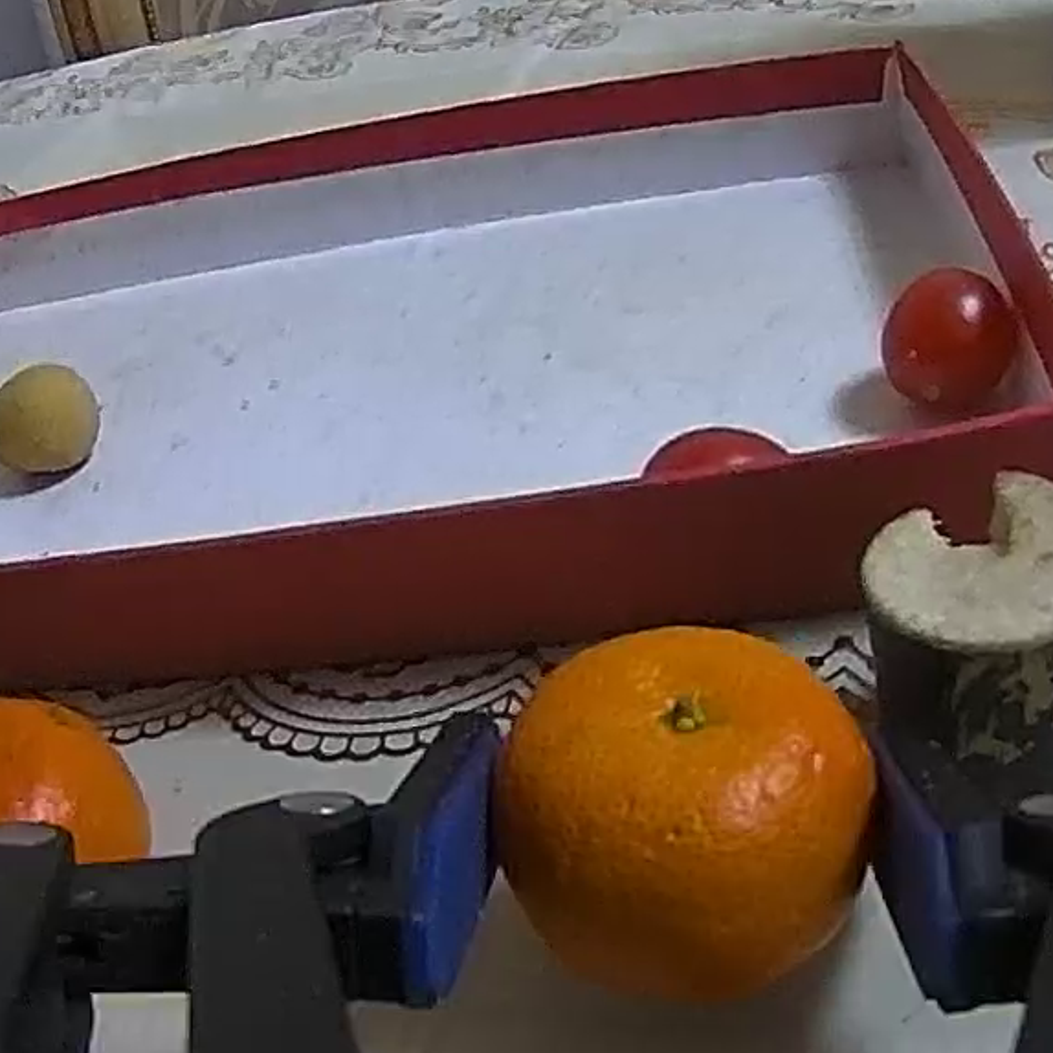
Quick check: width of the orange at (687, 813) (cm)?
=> About 3.5cm across.
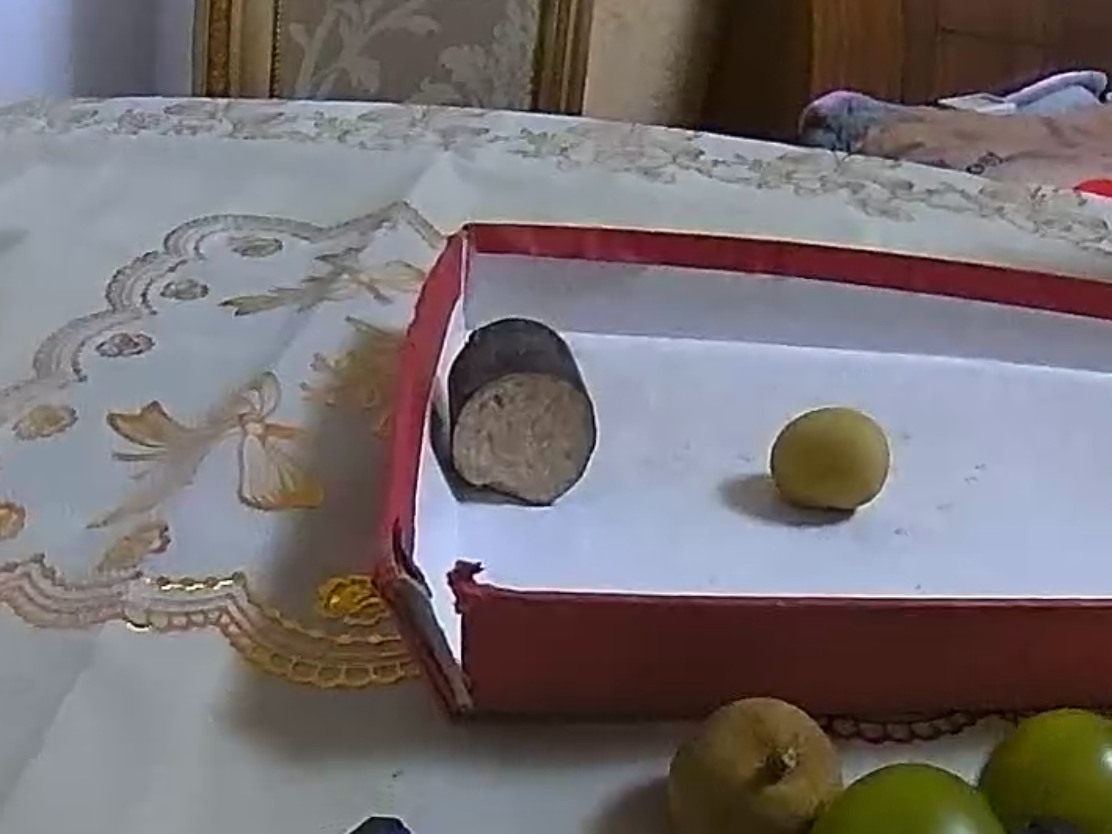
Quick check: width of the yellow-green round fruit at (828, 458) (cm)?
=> About 3.1cm across.
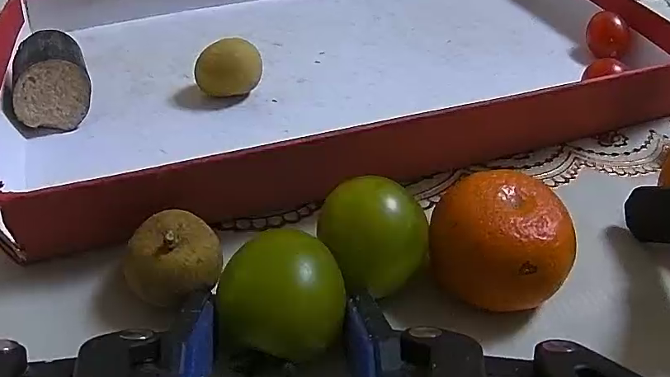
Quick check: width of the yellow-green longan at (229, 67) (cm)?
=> About 2.9cm across.
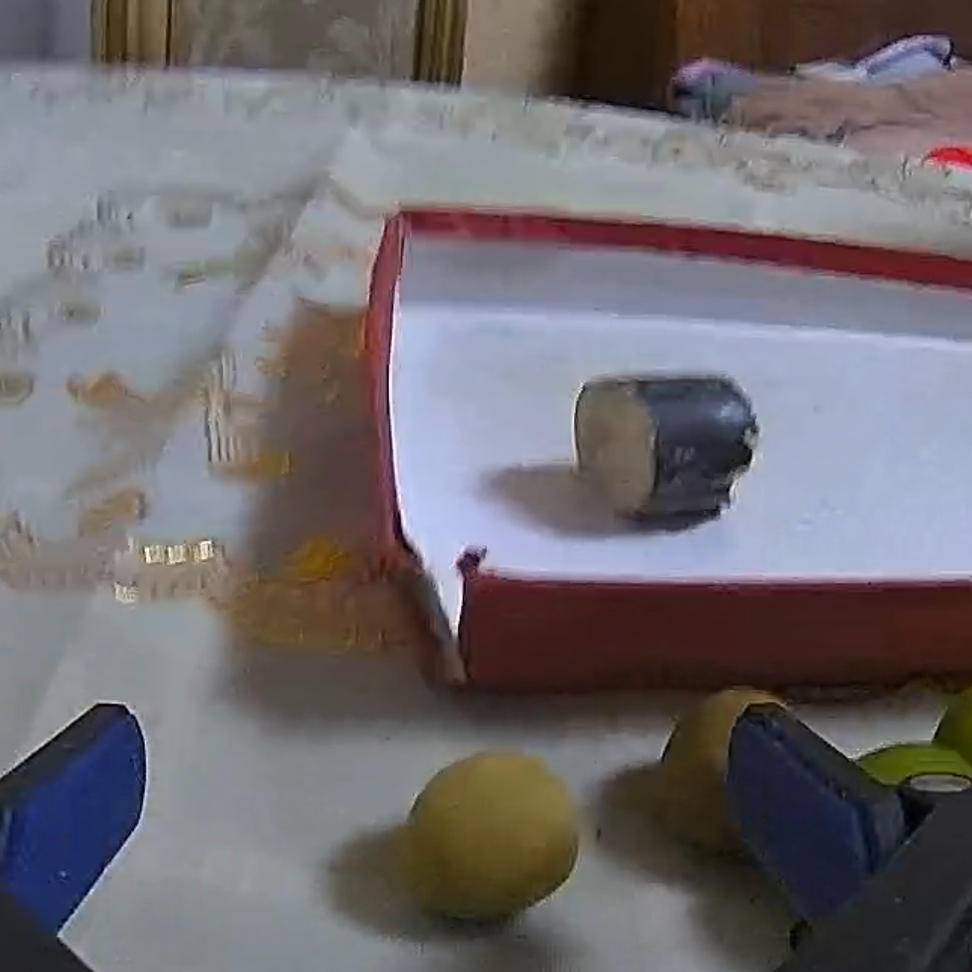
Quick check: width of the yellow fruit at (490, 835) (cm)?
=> About 3.0cm across.
